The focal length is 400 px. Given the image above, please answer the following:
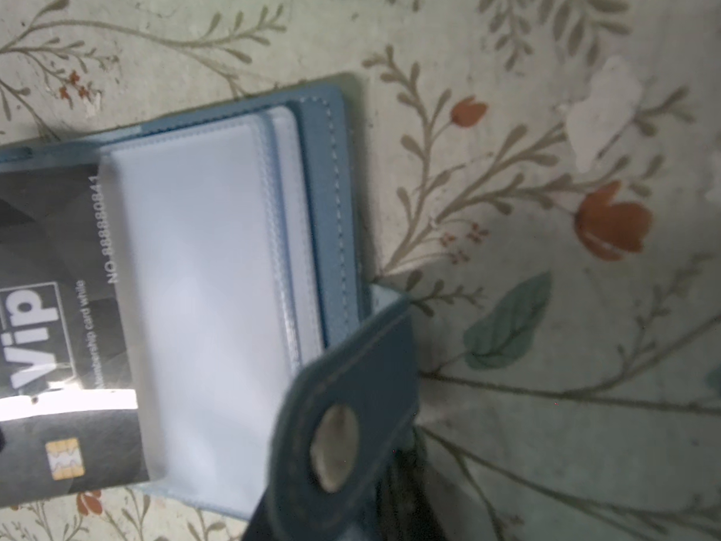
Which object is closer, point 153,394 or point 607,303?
point 607,303

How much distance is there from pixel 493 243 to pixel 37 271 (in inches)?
4.57

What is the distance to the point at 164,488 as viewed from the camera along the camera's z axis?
12.0 cm

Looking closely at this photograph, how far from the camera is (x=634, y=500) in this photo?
0.08 m

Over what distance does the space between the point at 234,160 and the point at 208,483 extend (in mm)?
83

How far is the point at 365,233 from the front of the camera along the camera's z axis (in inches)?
3.53

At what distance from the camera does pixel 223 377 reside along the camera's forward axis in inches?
4.00

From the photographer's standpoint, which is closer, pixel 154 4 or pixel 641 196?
pixel 641 196

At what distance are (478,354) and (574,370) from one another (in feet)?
0.06

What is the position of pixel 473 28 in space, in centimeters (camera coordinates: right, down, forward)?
(2.2, -4.4, 7.5)

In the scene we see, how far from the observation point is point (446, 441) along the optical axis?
93 mm

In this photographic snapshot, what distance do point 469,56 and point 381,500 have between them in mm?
87

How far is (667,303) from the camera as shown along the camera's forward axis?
0.241ft

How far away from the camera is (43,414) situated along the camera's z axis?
0.11 metres

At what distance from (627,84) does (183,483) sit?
5.48 inches

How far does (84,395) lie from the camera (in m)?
0.11

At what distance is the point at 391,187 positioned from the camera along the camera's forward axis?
3.37 inches

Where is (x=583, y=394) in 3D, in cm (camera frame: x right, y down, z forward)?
(4.4, 2.2, 8.1)

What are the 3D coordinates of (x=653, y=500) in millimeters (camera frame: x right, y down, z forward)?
(56, 41, 81)

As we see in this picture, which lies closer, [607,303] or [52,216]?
[607,303]

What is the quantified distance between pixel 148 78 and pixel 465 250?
0.09 meters
